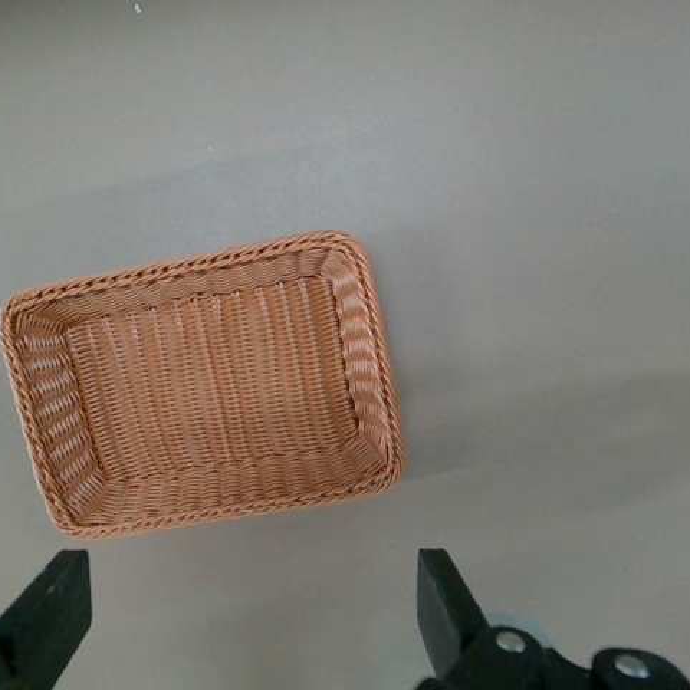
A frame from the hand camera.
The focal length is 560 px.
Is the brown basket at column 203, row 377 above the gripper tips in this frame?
Yes
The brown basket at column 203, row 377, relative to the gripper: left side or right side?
Left
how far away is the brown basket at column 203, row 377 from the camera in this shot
0.568 m
